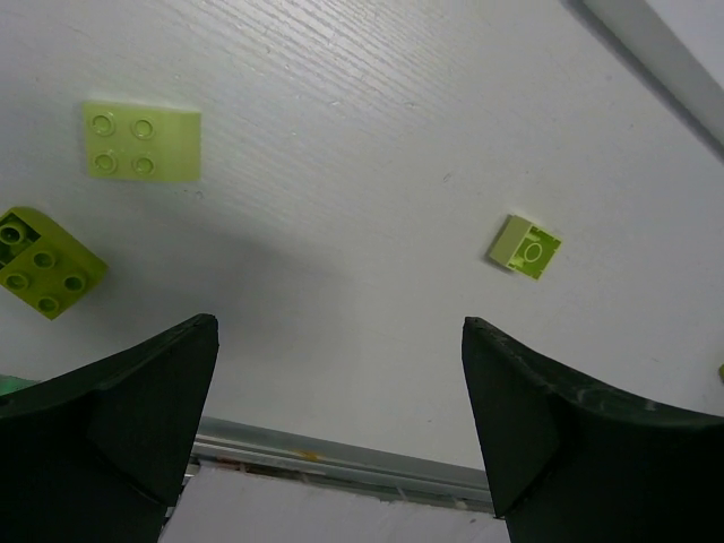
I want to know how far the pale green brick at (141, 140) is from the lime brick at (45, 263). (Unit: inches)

2.9in.

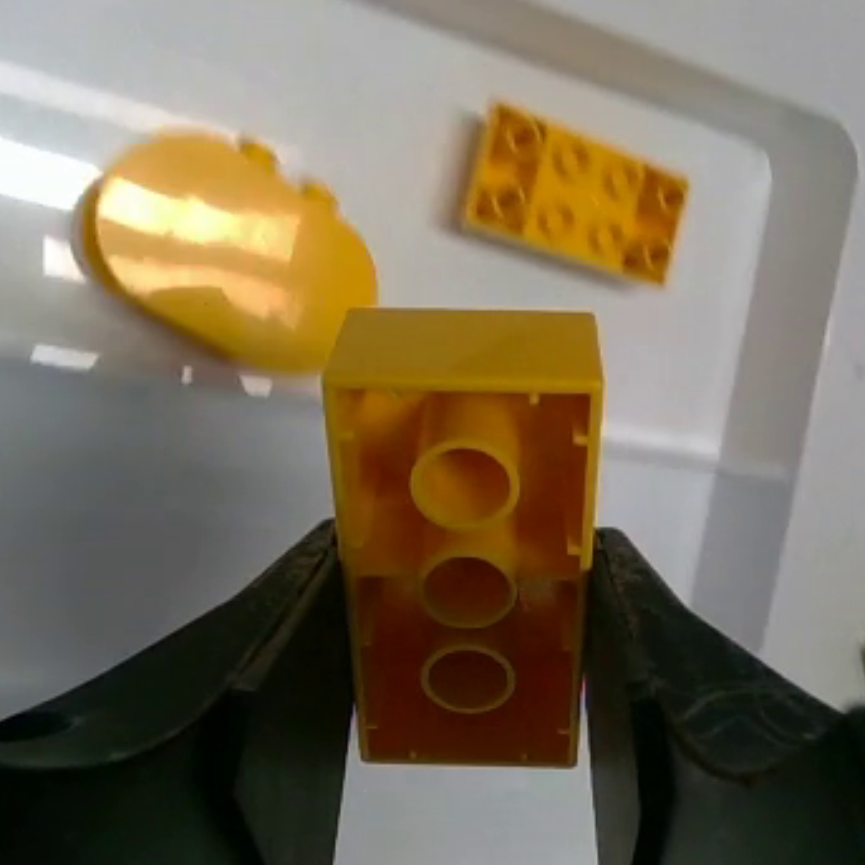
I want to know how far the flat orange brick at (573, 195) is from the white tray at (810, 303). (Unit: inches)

3.3in.

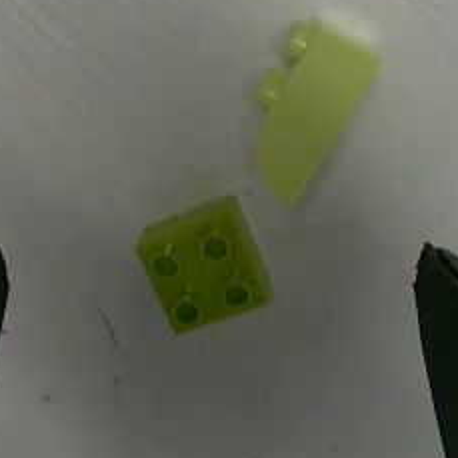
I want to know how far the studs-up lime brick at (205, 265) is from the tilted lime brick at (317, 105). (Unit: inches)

2.4in.

